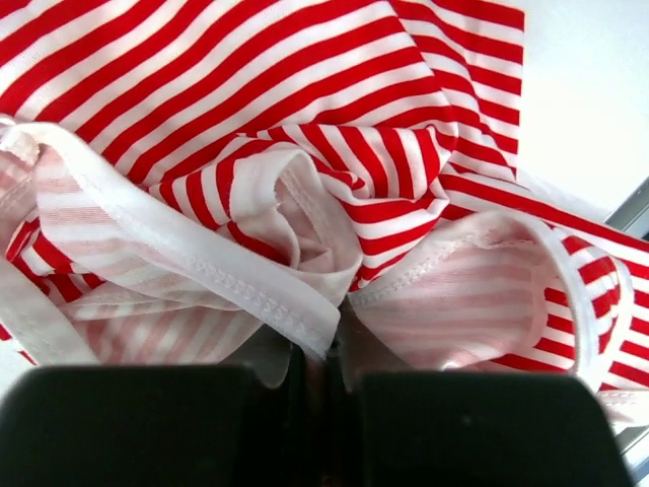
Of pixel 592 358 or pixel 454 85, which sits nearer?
pixel 592 358

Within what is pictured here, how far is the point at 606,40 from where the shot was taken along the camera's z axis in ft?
0.443

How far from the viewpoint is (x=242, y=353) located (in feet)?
0.284

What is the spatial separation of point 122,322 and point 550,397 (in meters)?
0.138

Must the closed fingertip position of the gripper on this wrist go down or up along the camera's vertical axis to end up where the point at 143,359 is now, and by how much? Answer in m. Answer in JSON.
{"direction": "down", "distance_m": 0.019}

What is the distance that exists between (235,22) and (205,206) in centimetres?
6.1

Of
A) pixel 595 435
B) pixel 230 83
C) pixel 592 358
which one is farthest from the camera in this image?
pixel 230 83

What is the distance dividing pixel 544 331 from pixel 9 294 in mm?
173

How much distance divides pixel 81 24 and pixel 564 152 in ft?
0.565

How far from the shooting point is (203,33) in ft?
0.424

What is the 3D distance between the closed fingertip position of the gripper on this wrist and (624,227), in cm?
12.0

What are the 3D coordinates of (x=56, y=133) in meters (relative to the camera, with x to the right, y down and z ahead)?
(-0.086, -0.036, 0.124)

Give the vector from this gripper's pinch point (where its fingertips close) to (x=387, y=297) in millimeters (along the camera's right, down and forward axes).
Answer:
(23, -2, -14)

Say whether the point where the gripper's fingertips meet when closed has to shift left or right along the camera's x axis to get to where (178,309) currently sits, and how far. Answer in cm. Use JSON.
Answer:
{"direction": "left", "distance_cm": 4.9}

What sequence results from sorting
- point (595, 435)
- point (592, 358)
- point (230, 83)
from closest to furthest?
point (595, 435), point (592, 358), point (230, 83)

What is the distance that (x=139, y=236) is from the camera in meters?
0.116

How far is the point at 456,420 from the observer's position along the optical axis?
34 millimetres

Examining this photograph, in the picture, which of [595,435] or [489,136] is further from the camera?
[489,136]

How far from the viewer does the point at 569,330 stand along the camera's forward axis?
0.122 meters

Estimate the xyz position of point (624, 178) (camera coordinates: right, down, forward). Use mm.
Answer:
(111, -26, 146)

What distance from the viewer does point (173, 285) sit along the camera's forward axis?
12.7cm

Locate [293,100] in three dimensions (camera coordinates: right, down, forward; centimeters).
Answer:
(-1.1, -4.9, 13.1)

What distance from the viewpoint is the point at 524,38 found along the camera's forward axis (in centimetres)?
13.4

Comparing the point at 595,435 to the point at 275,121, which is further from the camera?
the point at 275,121

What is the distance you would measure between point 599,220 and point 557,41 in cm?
6.7

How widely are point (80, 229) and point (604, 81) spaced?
186 millimetres

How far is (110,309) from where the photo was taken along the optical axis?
13.5 centimetres
